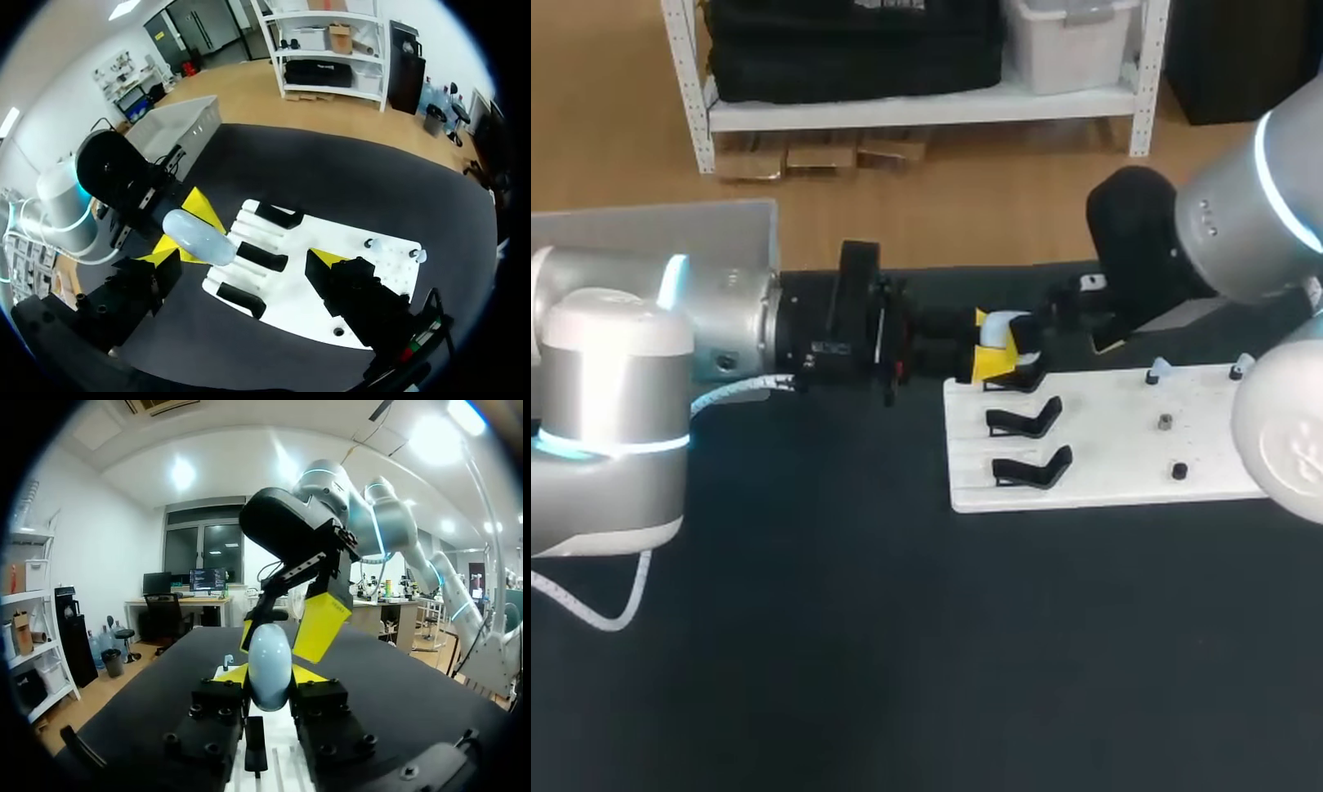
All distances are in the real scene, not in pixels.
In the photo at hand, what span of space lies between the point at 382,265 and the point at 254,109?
1.89m

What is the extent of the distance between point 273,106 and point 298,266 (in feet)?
5.95

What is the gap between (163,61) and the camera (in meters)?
3.27

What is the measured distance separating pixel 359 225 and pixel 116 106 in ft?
13.57

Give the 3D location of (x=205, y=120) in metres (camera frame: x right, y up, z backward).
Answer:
(-0.106, 0.166, -0.375)

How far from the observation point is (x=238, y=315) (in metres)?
0.19

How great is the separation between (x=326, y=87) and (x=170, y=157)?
6.084 feet

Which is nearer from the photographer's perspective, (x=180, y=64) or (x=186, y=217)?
(x=186, y=217)

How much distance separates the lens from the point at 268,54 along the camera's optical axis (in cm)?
269.0

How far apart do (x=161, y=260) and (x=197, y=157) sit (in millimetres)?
337

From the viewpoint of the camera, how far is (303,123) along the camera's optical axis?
4.708 ft

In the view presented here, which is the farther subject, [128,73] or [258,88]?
[128,73]

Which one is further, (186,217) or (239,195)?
(239,195)

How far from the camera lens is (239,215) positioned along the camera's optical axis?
0.27 m

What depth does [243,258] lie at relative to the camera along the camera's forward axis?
0.21m

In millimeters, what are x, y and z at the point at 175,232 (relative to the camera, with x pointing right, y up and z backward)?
(-49, -27, -104)

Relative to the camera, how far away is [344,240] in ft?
0.66

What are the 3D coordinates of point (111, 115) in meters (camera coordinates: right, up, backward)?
(-3.007, 1.634, -2.574)

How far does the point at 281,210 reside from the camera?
0.757 feet

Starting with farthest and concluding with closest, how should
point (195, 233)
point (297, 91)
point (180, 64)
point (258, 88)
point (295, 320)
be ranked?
point (180, 64), point (258, 88), point (297, 91), point (295, 320), point (195, 233)

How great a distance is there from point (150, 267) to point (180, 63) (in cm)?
509.8

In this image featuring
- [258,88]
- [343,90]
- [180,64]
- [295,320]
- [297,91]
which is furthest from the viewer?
[180,64]

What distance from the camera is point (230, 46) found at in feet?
9.12
